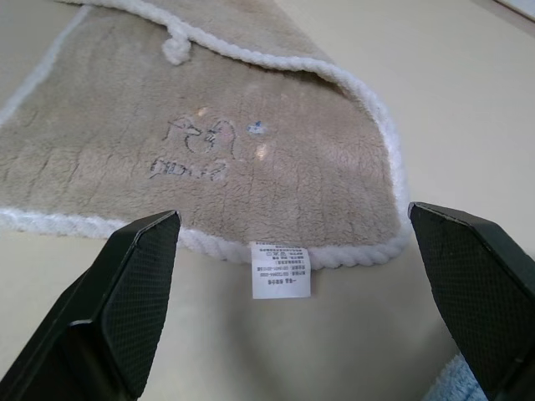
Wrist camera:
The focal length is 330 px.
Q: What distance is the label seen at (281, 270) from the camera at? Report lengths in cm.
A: The camera is 14.1 cm from the label seen at (281, 270).
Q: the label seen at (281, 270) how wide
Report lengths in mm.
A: 25 mm, roughly.
